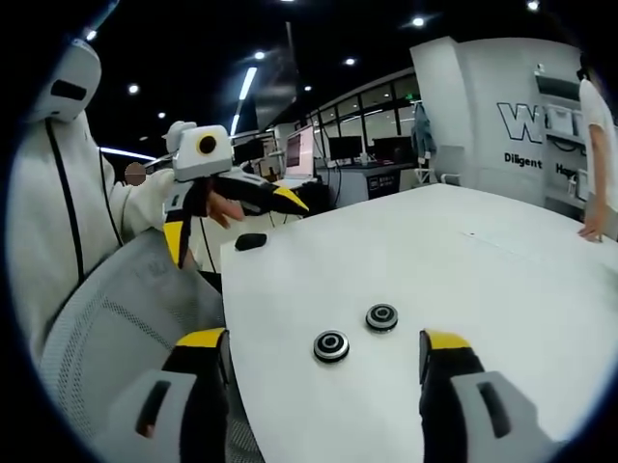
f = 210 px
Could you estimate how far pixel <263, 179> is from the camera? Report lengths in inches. Looks like 9.7 in.
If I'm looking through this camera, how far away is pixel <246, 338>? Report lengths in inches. Roughly 10.2 in.
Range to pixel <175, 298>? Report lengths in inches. Around 9.6 in.
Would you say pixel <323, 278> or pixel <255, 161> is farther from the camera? It would be pixel <255, 161>.
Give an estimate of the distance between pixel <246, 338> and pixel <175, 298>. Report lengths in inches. Somewhere around 4.9 in.
